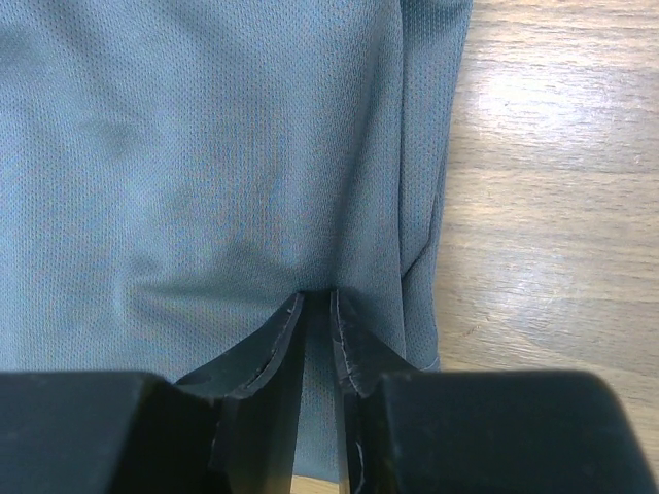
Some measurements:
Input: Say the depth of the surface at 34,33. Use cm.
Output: The surface at 34,33 sits about 13.5 cm away.
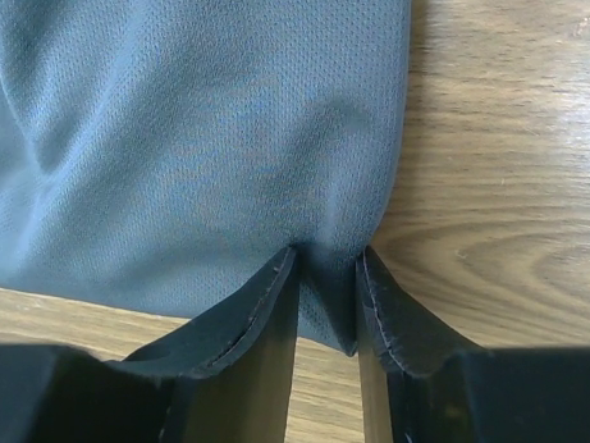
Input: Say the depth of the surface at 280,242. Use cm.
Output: The surface at 280,242 sits about 15.1 cm away.
